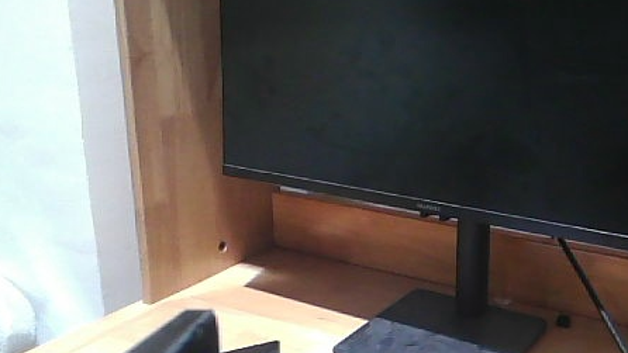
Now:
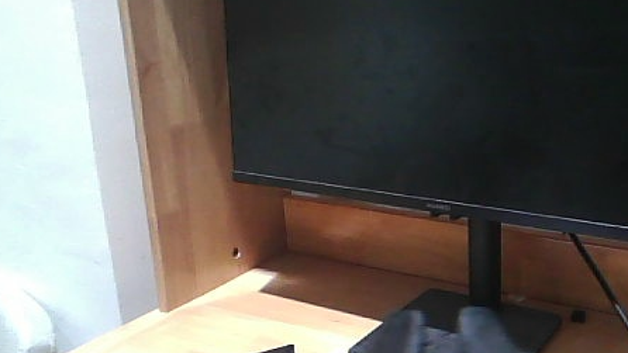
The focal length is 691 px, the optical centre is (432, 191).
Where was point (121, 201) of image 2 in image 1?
[109, 191]
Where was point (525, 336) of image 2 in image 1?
[510, 339]
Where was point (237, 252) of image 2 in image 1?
[223, 246]
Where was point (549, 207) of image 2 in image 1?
[539, 211]
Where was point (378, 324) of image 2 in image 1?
[363, 322]
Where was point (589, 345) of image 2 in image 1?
[573, 350]
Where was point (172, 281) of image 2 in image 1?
[157, 273]
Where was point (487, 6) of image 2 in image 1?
[485, 9]
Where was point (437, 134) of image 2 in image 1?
[429, 134]
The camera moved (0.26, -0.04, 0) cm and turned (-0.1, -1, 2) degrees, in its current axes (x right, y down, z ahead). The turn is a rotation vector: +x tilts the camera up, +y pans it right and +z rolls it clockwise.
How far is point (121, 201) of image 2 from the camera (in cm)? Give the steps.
In image 1: (109, 191)
Lens distortion: small
Without the rotation = (109, 191) rotated by (0.1, 1, -2) degrees = (124, 201)
Shift in x = 124 - 121 = 3 px, too small to triangulate
Depth ≈ 83.8 cm
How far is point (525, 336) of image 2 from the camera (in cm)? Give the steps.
In image 1: (510, 339)
Lens distortion: small
Without the rotation = (510, 339) rotated by (0.1, 1, -2) degrees = (527, 335)
Shift in x = 527 - 525 = 2 px, too small to triangulate
Depth ≈ 71.9 cm
